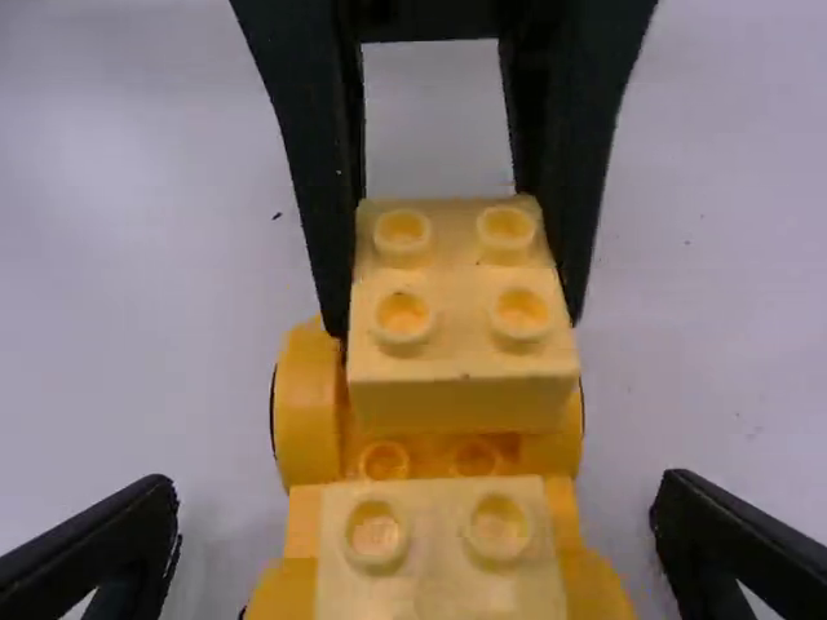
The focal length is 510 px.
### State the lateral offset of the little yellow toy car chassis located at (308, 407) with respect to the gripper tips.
Left: 20 millimeters

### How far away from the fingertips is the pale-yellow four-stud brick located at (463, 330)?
Around 41 millimeters

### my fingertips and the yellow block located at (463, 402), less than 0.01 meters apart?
No

